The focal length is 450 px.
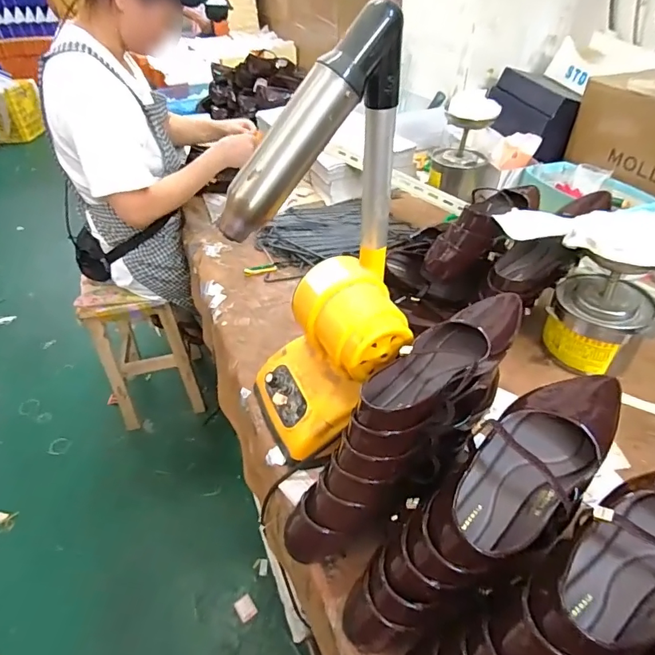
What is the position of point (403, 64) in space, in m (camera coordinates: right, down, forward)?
(0.253, -0.893, 1.489)

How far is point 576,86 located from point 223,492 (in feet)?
4.787

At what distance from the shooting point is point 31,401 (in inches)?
61.75

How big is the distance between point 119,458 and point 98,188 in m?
0.907

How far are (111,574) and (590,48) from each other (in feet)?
6.481

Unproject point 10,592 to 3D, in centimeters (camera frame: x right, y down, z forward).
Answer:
(-83.8, 69.2, 119.5)

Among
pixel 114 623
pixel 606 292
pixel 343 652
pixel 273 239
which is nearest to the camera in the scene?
pixel 343 652

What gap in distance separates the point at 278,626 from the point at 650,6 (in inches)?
69.30

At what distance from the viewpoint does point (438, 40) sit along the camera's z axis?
4.425 feet

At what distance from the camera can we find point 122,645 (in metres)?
1.097

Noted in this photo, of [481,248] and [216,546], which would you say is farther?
[216,546]

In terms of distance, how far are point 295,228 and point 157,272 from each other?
400 mm

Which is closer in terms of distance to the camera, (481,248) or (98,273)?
(481,248)

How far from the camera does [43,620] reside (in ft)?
3.779

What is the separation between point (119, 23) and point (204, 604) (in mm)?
1300

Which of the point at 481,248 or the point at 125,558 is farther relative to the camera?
the point at 125,558

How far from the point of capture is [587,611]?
0.370m

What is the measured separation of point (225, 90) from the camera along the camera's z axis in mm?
1558

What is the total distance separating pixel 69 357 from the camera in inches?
73.36

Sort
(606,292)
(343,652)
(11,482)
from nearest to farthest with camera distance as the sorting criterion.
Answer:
1. (343,652)
2. (606,292)
3. (11,482)

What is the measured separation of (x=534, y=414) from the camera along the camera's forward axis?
0.484 meters

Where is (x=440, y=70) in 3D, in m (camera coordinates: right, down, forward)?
(0.344, -0.802, 1.371)

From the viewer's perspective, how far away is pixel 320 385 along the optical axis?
2.044 feet
